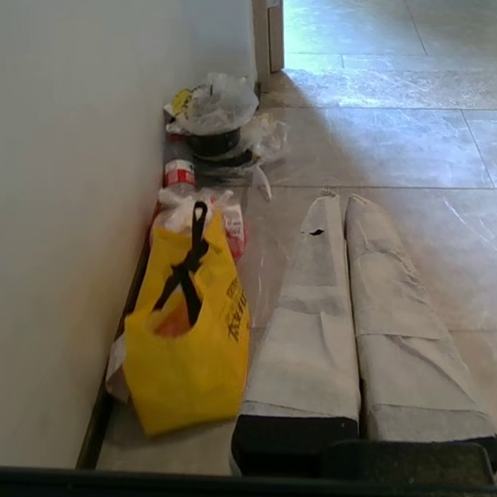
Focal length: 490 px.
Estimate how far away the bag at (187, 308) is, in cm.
72.1
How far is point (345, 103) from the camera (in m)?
1.470
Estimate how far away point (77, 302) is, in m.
0.694
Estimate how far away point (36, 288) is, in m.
0.586
